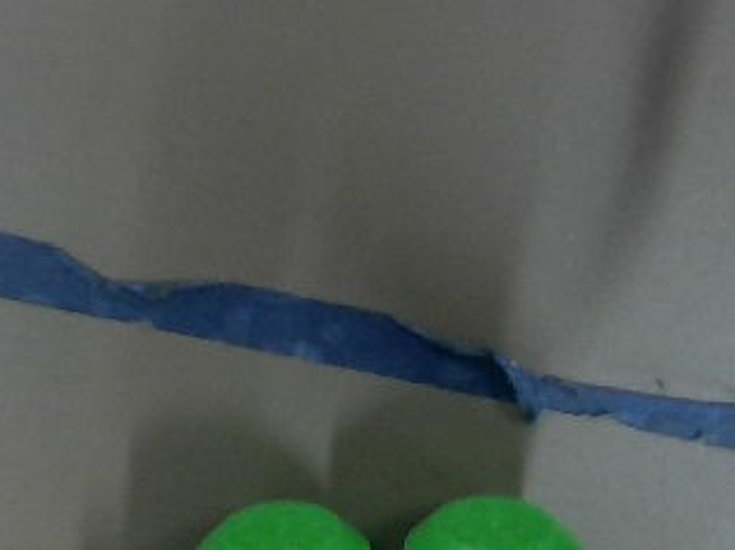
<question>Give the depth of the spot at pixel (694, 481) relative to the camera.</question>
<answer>17.5 centimetres.</answer>
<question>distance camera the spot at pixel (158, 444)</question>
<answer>17.1 centimetres.</answer>
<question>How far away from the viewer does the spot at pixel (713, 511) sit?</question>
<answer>17.7 centimetres.</answer>
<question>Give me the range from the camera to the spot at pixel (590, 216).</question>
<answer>16.4 centimetres.</answer>
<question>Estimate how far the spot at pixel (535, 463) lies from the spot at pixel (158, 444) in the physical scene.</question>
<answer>6.1 centimetres.</answer>
